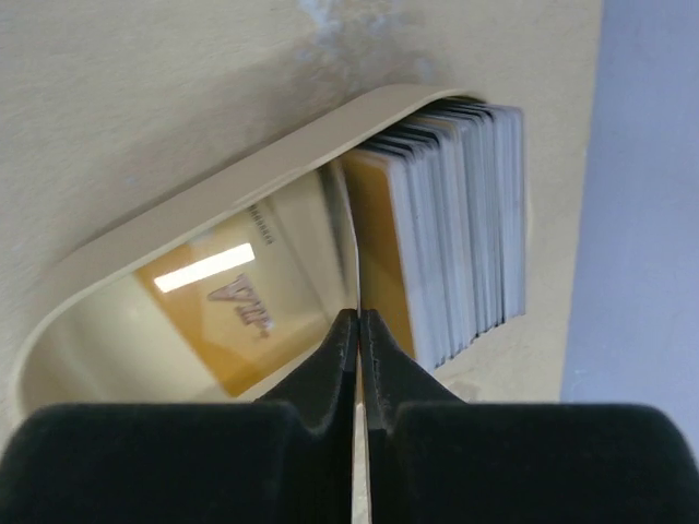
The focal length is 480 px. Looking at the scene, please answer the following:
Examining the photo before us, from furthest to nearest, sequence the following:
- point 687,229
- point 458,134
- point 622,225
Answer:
point 622,225
point 687,229
point 458,134

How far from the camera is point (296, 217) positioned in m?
0.189

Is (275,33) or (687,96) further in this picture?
(687,96)

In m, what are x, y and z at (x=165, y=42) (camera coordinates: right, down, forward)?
(-0.058, -0.070, 0.152)

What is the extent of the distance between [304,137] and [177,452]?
0.152 metres

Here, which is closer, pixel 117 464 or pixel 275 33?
pixel 117 464

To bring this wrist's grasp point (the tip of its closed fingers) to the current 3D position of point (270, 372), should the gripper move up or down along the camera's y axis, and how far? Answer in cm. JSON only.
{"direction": "down", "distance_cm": 3.1}

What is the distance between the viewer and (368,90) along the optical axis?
191 mm

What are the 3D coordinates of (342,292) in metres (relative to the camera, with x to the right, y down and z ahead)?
(-0.003, 0.013, 0.213)

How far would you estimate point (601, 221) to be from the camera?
0.310m

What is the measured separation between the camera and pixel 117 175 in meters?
0.160

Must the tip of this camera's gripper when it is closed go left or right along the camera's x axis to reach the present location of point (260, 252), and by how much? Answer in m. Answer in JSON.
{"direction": "left", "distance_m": 0.038}

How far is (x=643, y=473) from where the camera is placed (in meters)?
0.030

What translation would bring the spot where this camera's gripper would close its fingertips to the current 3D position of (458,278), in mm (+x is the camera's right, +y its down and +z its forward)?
(36, -12, 20)

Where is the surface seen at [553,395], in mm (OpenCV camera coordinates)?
(157, 103, 358)

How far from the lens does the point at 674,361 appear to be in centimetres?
31.5

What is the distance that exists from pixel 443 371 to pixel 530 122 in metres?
0.147

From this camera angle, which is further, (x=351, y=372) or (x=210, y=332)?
(x=210, y=332)

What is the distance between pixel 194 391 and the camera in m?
0.194

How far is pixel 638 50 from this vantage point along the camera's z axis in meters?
0.254

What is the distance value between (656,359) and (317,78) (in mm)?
305

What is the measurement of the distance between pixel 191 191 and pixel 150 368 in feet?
0.230

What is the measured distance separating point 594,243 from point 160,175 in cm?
28.0

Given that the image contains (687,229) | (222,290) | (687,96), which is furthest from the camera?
(687,229)

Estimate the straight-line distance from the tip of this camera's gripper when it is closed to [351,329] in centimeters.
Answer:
2.7

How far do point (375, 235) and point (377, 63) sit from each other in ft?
0.246

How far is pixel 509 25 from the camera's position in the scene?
212 millimetres
